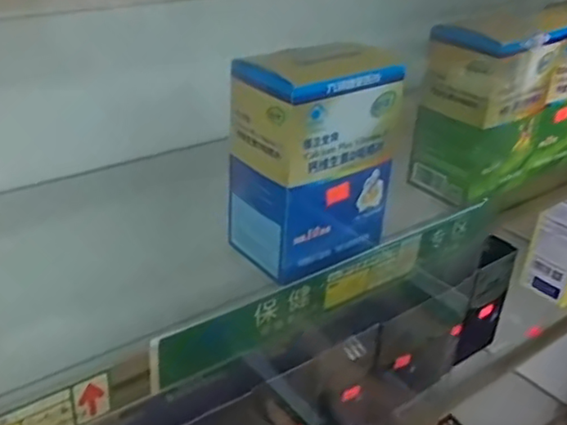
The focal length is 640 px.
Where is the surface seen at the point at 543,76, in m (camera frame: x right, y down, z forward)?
(0.219, -0.115, 0.549)

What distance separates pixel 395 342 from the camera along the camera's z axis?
0.668 m

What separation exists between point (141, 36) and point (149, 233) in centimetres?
30.2

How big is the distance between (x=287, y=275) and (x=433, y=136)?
0.204m

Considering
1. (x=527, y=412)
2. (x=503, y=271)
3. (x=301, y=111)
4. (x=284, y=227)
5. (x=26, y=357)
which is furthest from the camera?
(x=527, y=412)

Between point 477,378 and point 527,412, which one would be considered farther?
point 527,412

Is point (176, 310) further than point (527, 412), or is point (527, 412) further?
point (527, 412)

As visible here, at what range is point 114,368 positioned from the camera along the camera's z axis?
0.351 meters

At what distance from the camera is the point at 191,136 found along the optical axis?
3.187ft

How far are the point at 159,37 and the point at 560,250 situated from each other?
584 millimetres

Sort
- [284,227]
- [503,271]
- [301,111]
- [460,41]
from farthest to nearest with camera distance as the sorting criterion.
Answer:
[503,271]
[460,41]
[284,227]
[301,111]

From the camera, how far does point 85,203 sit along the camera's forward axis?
2.223 ft

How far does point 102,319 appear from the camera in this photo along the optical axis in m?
0.751

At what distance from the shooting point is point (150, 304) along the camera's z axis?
743mm

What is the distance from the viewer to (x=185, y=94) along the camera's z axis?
2.958 ft

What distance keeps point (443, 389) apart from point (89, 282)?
44.3 centimetres

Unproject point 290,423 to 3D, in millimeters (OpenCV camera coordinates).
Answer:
(6, 204, 615)

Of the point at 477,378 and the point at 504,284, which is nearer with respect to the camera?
the point at 504,284

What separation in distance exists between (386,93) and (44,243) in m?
0.453

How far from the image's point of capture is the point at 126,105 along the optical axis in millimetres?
945

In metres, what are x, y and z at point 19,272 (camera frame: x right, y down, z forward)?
(-0.304, 0.069, 0.718)

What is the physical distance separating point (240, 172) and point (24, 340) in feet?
1.480

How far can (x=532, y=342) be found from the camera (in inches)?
30.73
